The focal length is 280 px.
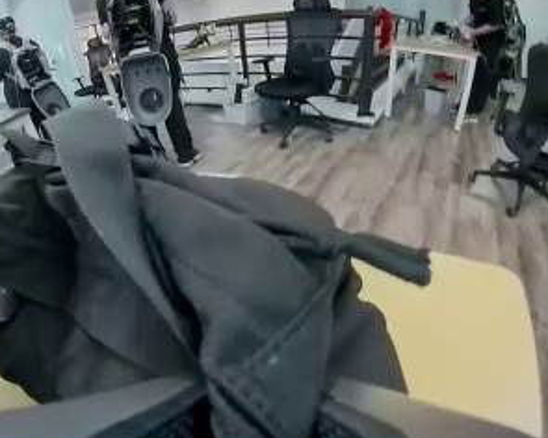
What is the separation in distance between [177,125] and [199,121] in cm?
101.4

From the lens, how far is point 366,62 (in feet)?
7.550

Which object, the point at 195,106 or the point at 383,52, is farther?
the point at 195,106

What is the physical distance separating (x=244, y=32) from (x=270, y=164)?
1678mm

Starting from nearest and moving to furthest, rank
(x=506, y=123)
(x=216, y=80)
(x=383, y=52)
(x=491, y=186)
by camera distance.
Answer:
(x=506, y=123), (x=491, y=186), (x=383, y=52), (x=216, y=80)

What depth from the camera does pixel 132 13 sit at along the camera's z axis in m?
1.298

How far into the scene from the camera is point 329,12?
6.301ft

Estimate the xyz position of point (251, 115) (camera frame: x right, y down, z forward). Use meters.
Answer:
(-0.221, -1.058, 2.773)

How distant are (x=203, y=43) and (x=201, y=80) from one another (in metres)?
0.821

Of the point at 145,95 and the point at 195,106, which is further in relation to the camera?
the point at 195,106

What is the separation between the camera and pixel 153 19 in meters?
1.352

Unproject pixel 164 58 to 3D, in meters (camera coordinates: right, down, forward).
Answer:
(-0.652, -0.982, 1.498)

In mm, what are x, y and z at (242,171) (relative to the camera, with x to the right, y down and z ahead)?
(-227, -345, 2007)

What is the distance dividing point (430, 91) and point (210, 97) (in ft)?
8.463

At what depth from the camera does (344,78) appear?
237.2cm

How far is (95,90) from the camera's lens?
11.419 ft

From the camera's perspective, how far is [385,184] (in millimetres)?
1803

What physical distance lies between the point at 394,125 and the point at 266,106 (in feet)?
4.203

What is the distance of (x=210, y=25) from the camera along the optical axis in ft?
7.845

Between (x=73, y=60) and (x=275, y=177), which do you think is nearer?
(x=275, y=177)

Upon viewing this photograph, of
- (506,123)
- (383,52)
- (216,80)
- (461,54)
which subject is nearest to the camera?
(506,123)

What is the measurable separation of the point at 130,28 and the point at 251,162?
48.03 inches

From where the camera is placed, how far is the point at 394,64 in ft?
8.184
